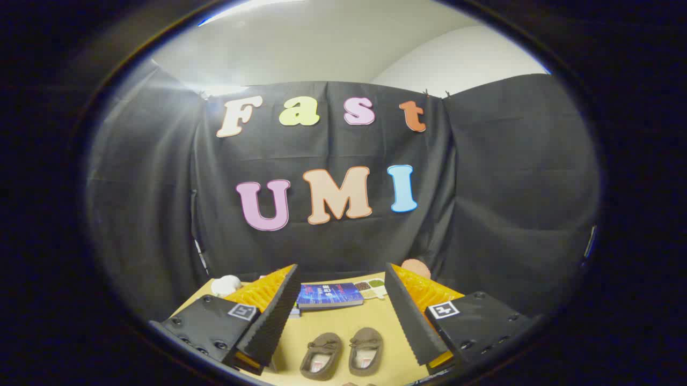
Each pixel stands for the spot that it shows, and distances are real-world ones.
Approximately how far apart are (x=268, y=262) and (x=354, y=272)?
0.508m

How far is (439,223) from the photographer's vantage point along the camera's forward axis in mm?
1056

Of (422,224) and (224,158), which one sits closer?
(224,158)

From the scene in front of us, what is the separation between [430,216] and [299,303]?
0.946 meters

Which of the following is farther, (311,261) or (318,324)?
(311,261)

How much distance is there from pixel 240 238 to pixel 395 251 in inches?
36.26

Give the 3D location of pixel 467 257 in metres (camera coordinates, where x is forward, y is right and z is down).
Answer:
(0.889, 0.773, 0.426)

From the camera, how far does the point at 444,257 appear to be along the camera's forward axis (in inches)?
41.88

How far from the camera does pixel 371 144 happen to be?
1008 mm

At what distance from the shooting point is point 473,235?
34.62 inches

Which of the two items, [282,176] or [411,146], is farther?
[411,146]

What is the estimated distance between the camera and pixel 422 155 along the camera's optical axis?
1.067 meters

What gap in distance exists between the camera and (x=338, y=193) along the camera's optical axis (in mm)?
960

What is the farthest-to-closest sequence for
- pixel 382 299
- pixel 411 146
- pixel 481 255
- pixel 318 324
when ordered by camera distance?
pixel 411 146, pixel 481 255, pixel 382 299, pixel 318 324

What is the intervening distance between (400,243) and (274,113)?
119.4 cm

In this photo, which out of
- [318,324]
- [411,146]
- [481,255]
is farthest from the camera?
[411,146]

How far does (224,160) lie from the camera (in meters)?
0.813

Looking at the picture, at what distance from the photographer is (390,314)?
1.629ft

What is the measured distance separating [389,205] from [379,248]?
0.303 m

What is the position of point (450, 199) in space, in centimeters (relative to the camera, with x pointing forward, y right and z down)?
(107.0, 71.1, -0.3)

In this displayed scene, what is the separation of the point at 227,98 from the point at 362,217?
4.309ft

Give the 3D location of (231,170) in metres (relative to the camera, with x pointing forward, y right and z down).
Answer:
(0.828, -0.654, -0.194)

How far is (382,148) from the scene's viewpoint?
1.021 m
